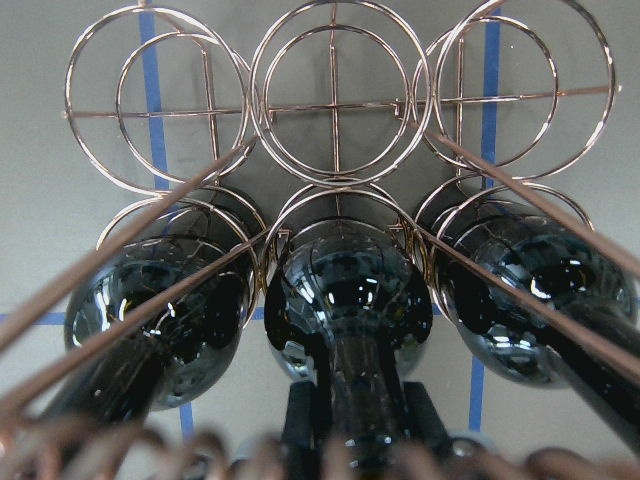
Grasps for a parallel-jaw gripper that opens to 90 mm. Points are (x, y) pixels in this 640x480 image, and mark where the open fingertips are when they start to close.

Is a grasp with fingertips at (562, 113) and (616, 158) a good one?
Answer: Yes

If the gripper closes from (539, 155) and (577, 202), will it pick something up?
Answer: No

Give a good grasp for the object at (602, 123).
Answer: [[577, 122], [608, 144]]

